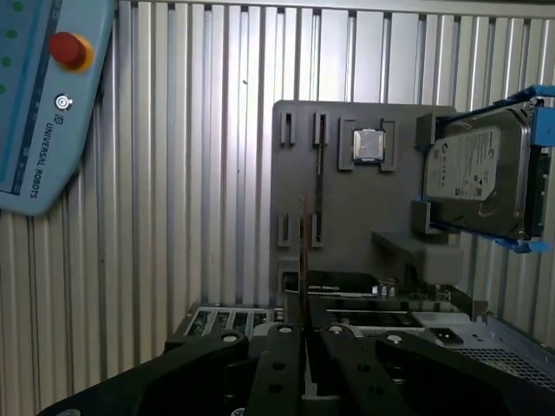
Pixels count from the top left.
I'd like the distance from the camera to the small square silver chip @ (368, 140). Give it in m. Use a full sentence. The distance from the camera to the small square silver chip @ (368, 140) is 0.367 meters.
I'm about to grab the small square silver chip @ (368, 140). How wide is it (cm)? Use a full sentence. The width of the small square silver chip @ (368, 140) is 3.4 centimeters.
